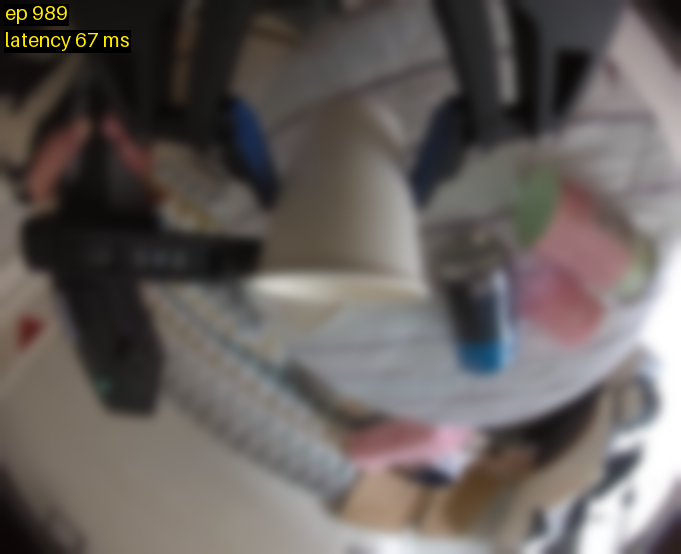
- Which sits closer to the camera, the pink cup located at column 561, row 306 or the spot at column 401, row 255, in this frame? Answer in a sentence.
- I'd say the spot at column 401, row 255.
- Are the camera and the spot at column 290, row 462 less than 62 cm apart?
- no
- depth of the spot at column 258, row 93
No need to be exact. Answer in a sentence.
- I'd say 20 cm.
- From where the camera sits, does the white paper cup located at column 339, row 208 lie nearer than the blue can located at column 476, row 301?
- yes
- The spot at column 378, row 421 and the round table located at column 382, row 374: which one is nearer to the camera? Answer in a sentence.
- The round table located at column 382, row 374 is in front.
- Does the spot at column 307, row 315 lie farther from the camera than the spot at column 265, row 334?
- no
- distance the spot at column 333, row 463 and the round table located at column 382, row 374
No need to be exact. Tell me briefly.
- Straight line: 101 cm.
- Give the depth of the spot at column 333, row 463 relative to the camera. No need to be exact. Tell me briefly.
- Roughly 100 cm from the viewpoint.
